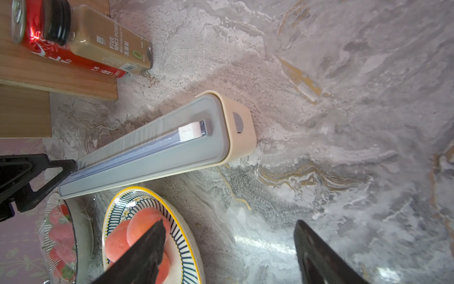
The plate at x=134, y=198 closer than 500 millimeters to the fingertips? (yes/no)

yes

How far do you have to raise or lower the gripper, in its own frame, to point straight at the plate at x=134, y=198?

91 millimeters down

